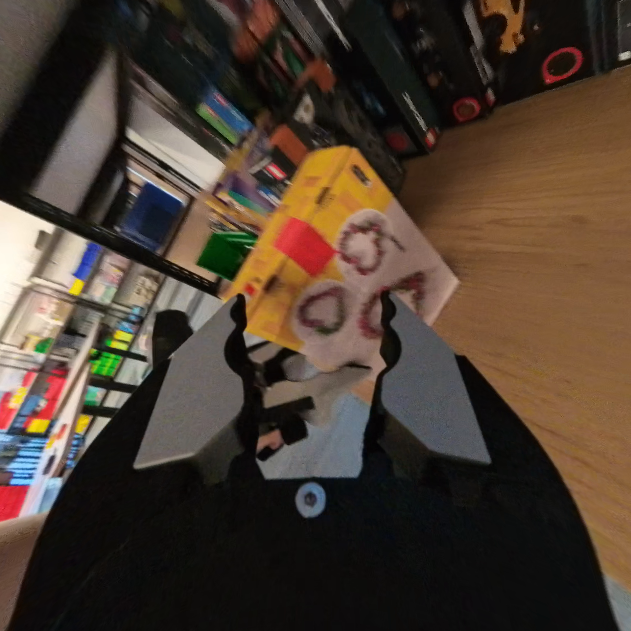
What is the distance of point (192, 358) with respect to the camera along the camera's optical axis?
3.50 inches

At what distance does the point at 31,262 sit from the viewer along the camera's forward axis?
472.3 cm

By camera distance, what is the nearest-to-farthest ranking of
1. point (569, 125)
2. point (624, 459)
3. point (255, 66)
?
point (624, 459) → point (569, 125) → point (255, 66)

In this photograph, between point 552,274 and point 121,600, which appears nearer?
point 121,600

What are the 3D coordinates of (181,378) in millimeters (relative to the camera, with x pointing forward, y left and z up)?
(82, 41, -19)

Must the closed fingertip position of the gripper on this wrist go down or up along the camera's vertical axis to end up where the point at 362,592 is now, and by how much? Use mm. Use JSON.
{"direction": "down", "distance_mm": 55}

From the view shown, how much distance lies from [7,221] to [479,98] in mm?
7006

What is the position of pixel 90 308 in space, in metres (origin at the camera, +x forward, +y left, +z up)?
(4.963, 4.224, 0.132)

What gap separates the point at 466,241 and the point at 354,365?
0.637ft

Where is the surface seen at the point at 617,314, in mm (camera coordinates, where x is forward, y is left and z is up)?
(193, -220, 1)

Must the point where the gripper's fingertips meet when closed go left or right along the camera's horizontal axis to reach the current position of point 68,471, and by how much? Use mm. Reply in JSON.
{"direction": "left", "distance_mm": 1207}

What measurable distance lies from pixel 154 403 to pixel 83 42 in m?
0.887

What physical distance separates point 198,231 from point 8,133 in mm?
873

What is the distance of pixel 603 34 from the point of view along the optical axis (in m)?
0.236

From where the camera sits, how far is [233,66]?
402 mm

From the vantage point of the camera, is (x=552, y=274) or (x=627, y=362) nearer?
(x=627, y=362)

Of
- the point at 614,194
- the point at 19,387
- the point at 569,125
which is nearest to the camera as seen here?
the point at 614,194

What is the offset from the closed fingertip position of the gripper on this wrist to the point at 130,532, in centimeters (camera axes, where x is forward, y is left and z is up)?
(-10.5, 3.2, -5.3)

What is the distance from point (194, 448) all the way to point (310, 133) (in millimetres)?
344

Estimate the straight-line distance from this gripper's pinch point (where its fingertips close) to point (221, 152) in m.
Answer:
0.664

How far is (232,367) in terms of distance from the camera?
3.58 inches

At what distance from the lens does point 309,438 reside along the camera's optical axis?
4.010ft

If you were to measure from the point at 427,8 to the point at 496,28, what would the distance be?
2.84 inches

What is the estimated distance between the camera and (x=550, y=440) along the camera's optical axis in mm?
192

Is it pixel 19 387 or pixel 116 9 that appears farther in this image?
pixel 19 387

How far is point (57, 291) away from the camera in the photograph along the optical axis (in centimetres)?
493.4

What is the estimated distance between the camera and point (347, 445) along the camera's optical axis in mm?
1066
